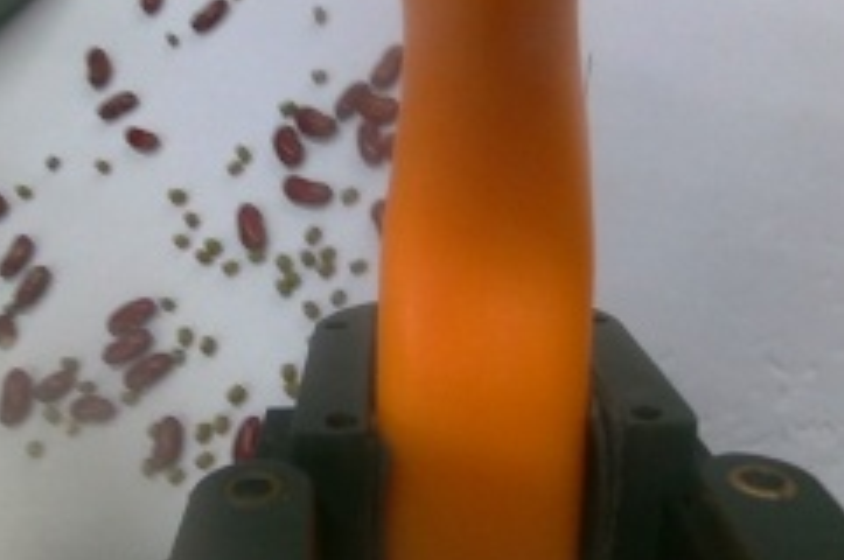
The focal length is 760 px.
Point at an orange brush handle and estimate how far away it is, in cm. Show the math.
Location: (488, 239)
Edges: (379, 318), (590, 318)
Apparent size = 590 − 379 = 211 px
Actual size ≈ 2.3 cm
Distance = focal length × actual size ÷ apparent size = 760 × 2.3 ÷ 211 = 8.3 cm
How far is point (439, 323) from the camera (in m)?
0.080
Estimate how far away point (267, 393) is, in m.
0.216
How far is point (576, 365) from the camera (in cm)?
8.0
